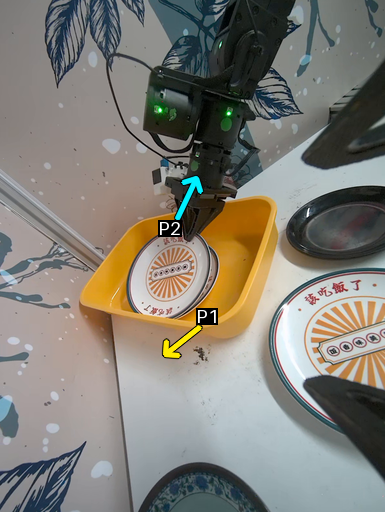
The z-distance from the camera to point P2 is 34 cm.
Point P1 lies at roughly 34 cm from the camera.
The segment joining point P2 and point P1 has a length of 28 cm.
